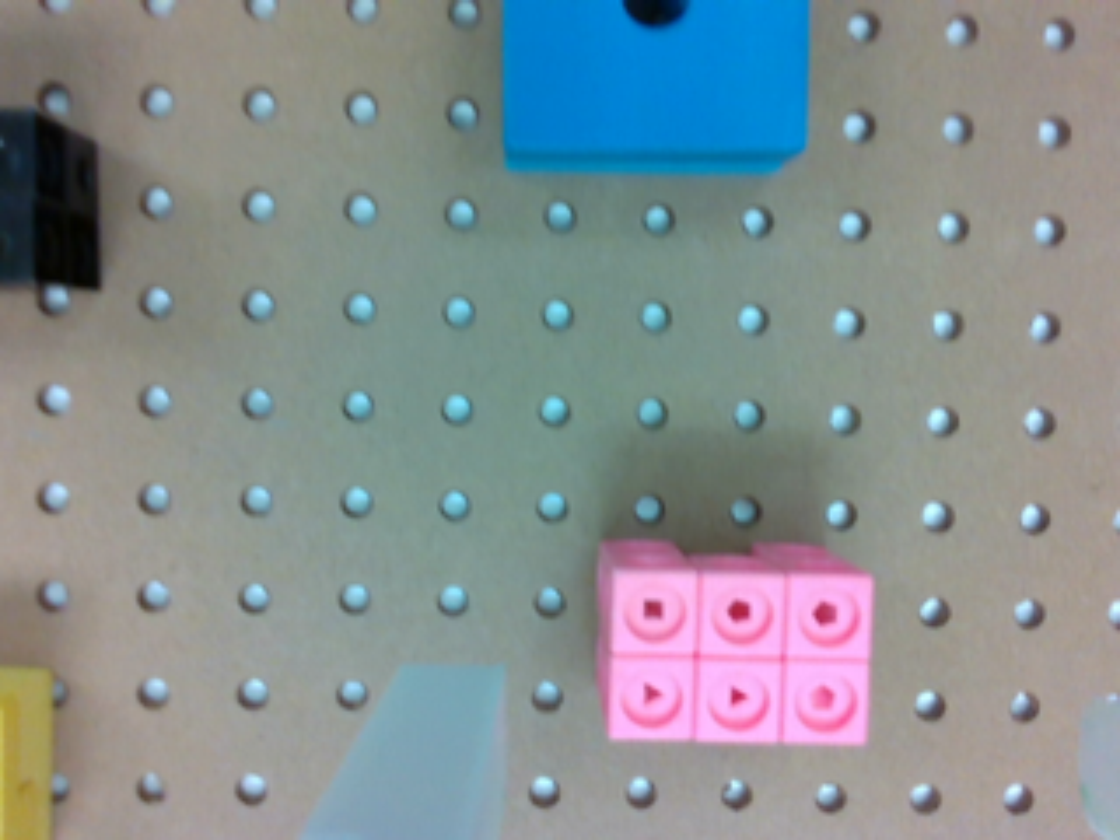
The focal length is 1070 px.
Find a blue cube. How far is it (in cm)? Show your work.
Position in the image: (621, 85)
Edge pixels: (505, 85), (806, 85)
Size in pixels = 806 - 505 = 301 px
Real size ≈ 6.8 cm
Distance from the camera = focal length * real size / size in pixels = 1070 * 6.8 / 301 = 24.2 cm
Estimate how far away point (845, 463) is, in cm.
28.2
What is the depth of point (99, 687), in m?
0.278
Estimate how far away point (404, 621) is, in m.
0.280
